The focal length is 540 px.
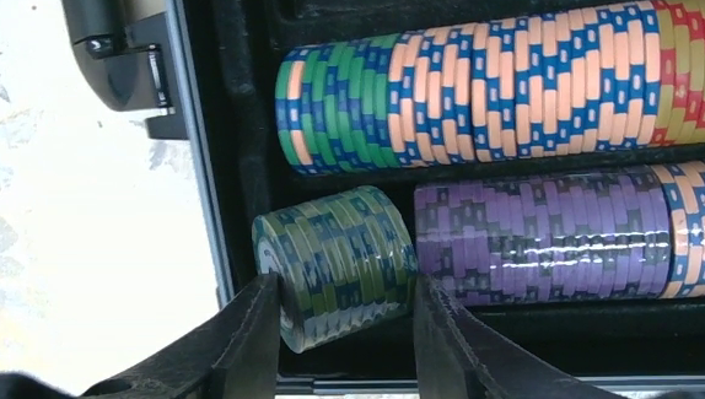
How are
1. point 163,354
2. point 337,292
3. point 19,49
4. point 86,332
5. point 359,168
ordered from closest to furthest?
point 163,354 < point 337,292 < point 359,168 < point 19,49 < point 86,332

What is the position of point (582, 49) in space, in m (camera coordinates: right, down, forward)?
(0.058, -0.037, 0.134)

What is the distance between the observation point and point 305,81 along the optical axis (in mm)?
149

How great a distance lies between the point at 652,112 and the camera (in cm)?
13.5

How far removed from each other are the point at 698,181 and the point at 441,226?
70 millimetres

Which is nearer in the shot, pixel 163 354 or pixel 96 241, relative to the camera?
pixel 163 354

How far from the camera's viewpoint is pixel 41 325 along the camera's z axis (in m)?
0.24

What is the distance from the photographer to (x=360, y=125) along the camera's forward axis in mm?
147

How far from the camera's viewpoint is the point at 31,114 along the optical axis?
0.22 m

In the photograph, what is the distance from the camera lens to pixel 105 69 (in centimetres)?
18.2

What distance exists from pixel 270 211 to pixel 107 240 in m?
0.10

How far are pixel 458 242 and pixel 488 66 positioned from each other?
0.05 meters

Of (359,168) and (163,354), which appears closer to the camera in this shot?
(163,354)

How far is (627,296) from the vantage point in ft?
0.49

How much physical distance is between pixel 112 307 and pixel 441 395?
185mm

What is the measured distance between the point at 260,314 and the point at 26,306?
0.601ft

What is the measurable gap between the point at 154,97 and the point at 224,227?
0.04 m

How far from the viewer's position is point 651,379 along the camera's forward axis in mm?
144

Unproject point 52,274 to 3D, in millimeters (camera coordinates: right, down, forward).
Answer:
(-132, 33, 232)

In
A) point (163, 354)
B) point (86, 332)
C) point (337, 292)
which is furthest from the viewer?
point (86, 332)

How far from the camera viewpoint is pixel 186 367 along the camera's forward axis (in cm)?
8.1

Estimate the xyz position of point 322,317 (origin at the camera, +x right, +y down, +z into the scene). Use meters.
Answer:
(-0.008, 0.030, 0.137)

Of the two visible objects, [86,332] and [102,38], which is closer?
[102,38]
